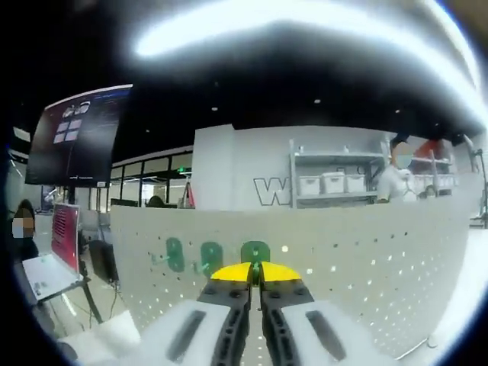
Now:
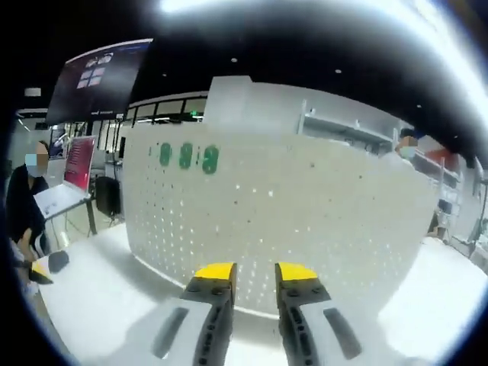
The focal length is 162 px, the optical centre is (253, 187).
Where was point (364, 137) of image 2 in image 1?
[354, 161]
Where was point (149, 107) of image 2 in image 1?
[135, 165]
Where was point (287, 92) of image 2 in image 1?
[271, 134]
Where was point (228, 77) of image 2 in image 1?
[210, 128]
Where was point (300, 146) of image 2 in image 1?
[382, 218]
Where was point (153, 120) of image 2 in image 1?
[141, 180]
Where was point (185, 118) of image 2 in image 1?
[173, 176]
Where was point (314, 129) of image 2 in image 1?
[306, 166]
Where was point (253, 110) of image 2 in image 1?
[241, 159]
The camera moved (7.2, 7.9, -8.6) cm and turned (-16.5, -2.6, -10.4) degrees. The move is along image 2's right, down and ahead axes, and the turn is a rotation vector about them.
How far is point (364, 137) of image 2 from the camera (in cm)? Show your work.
In image 1: (354, 161)
Lens distortion: too large to triangulate
Estimated depth ≈ 200.8 cm
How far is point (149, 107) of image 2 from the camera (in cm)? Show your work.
In image 1: (135, 165)
Lens distortion: too large to triangulate
Estimated depth ≈ 359.0 cm
